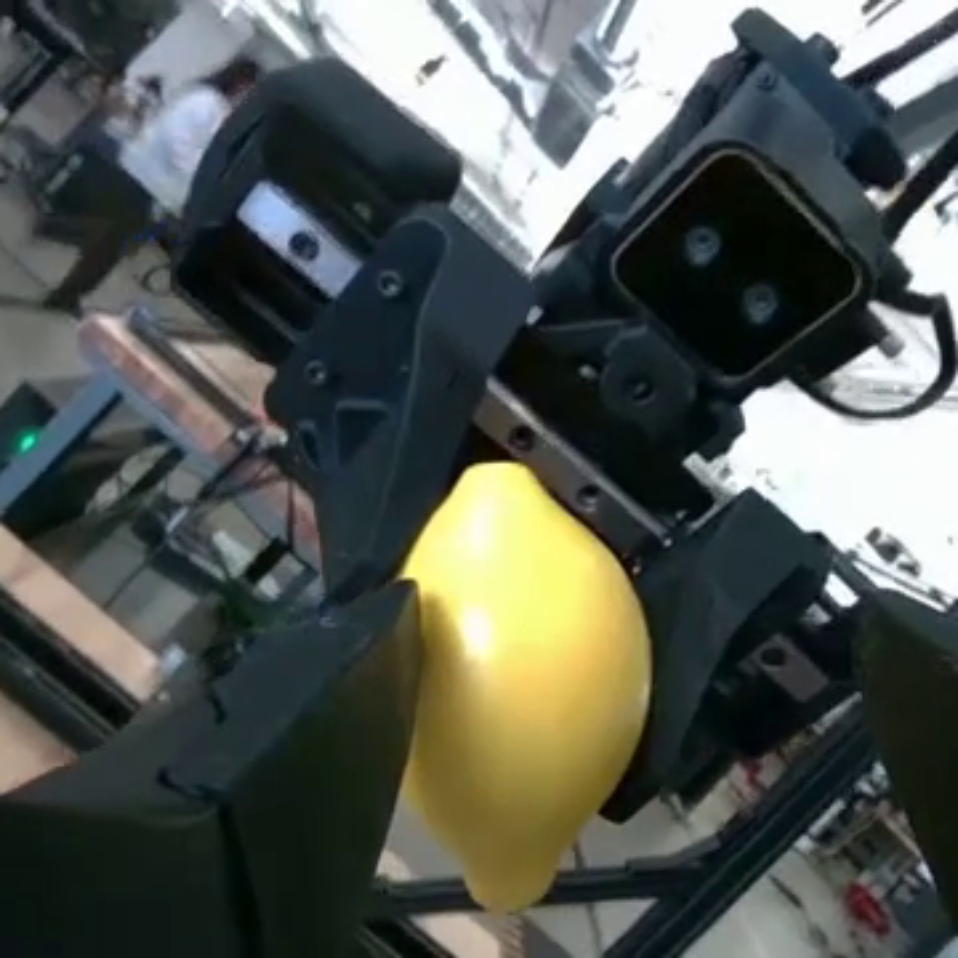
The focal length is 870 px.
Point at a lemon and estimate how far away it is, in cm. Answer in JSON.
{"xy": [528, 677], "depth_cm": 11.4}
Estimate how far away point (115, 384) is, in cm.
153.1
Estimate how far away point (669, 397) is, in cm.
19.5
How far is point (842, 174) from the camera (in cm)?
19.6
